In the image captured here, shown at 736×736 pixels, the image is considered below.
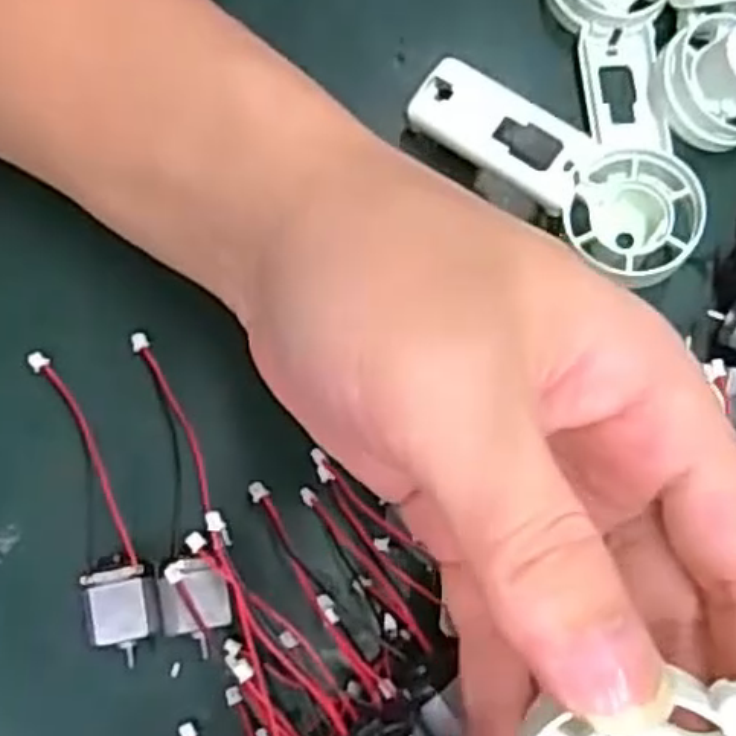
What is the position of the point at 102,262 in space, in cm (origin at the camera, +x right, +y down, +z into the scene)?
(-7.4, -2.9, 27.9)

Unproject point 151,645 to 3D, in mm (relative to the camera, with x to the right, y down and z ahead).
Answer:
(-59, 77, 266)

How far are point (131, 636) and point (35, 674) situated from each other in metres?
0.032

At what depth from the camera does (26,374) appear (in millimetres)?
279

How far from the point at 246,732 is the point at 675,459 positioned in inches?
6.11

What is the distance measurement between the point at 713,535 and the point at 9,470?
0.196 metres

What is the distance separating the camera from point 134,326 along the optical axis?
280 mm

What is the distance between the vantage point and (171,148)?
8.03 inches

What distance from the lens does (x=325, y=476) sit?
0.270 m

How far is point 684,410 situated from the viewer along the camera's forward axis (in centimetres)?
16.6

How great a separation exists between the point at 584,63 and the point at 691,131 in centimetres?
4.1

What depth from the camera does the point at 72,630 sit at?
0.874 feet

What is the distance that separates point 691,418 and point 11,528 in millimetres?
192

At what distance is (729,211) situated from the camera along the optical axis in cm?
30.5

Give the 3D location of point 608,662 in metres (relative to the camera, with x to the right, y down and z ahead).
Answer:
(0.037, 0.045, 0.144)

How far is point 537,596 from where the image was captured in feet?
0.481

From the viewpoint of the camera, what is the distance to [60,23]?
0.731 feet
